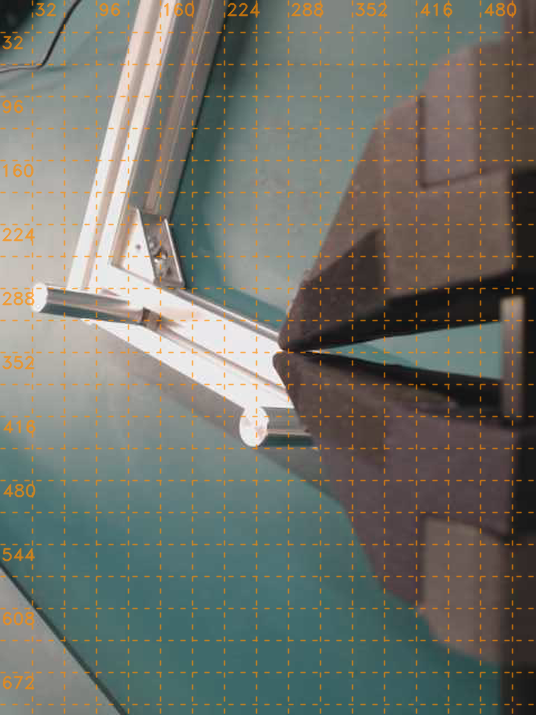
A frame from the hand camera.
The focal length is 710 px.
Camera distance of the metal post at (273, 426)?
About 7.9in
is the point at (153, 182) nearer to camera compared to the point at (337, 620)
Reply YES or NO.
NO
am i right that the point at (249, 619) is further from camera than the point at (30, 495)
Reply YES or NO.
NO
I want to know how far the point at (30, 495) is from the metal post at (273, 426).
About 11.7in
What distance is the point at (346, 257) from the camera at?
About 3.7in
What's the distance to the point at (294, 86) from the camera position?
About 12.3in
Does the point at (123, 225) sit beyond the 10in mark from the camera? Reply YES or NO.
YES
